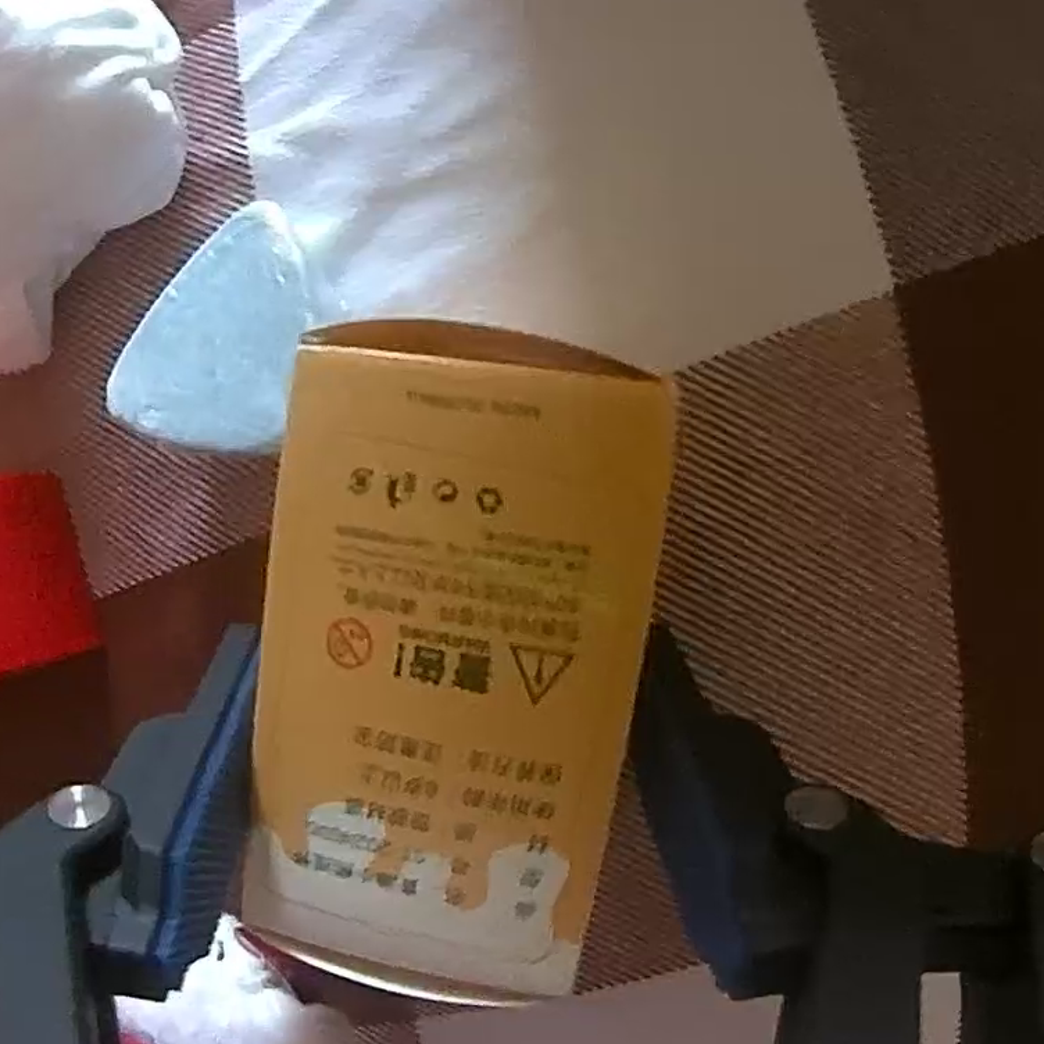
to get centred horizontally in the frame, the white garment at pixel (10, 122) needs to go right.
The horizontal direction the cardboard box at pixel (472, 486) must move in the image to reach the white garment at pixel (10, 122) is left.
Vertical direction in the photo, the cardboard box at pixel (472, 486) to the white garment at pixel (10, 122): up.
